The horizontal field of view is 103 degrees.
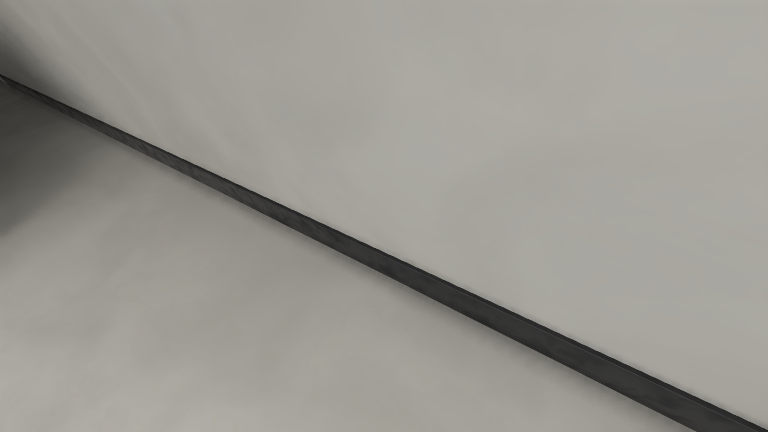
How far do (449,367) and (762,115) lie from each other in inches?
21.59

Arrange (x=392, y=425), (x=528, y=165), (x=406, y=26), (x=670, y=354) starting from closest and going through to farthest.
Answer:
(x=406, y=26) → (x=528, y=165) → (x=670, y=354) → (x=392, y=425)

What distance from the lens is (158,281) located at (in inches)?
32.93

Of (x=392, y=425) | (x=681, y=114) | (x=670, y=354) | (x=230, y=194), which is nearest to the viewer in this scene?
(x=681, y=114)

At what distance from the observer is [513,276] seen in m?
0.494

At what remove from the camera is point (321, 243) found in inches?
33.46

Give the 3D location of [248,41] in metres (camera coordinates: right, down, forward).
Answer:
(-0.200, -0.258, 0.457)

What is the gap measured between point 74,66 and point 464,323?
143.8cm

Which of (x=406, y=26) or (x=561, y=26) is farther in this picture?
(x=406, y=26)

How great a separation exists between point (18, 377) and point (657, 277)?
1.231m

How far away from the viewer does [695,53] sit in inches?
8.32

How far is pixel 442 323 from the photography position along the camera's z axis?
0.661 meters

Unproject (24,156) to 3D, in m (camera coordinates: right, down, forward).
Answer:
(-1.648, -0.273, 1.421)

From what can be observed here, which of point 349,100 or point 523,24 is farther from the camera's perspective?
point 349,100

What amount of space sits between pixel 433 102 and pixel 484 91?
0.201ft

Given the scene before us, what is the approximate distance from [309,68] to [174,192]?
0.927m

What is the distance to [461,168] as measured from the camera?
0.398 m

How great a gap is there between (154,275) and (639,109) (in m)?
1.061

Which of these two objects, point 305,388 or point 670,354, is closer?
point 670,354

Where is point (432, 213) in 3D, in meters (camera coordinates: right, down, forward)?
(0.078, -0.004, 0.498)

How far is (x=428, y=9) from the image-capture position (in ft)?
0.942

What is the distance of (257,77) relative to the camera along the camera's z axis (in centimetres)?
50.6

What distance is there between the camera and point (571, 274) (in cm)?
42.0
